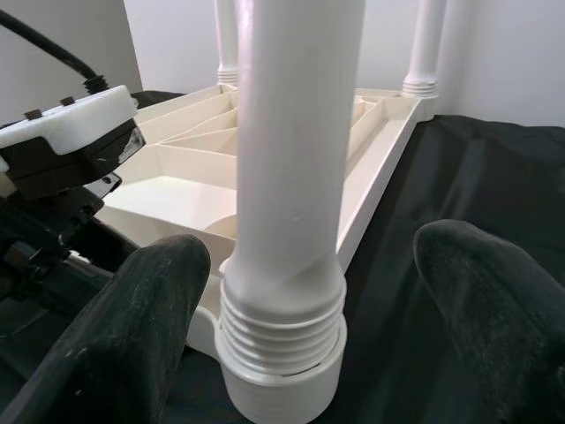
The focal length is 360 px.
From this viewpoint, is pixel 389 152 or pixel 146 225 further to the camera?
pixel 389 152

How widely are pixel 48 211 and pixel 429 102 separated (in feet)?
1.673

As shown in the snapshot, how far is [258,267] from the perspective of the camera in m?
0.130

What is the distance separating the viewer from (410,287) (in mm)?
247

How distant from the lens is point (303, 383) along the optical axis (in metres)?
0.143

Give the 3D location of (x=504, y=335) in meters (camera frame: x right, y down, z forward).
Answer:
(0.042, 0.024, 0.066)

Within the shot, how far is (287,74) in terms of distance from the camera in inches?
4.09

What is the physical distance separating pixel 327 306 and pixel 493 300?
7.5cm

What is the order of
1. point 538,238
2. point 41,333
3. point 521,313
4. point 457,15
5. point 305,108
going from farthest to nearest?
point 457,15 → point 538,238 → point 41,333 → point 305,108 → point 521,313

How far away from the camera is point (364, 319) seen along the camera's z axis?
0.220m

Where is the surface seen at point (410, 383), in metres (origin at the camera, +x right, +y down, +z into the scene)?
(0.067, 0.092, 0.182)

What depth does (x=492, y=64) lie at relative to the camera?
53.6cm

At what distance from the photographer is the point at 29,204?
0.494 ft

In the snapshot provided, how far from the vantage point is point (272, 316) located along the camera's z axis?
0.426 feet

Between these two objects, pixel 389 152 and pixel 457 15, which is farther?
pixel 457 15

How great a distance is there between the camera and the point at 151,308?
0.064 metres

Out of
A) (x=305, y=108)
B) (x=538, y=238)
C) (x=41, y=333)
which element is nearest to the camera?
(x=305, y=108)

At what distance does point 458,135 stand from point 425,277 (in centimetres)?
45.3

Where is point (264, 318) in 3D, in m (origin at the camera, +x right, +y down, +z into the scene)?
(-0.006, 0.041, 0.131)

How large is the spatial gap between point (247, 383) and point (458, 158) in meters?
0.384

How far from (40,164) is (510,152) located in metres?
0.482
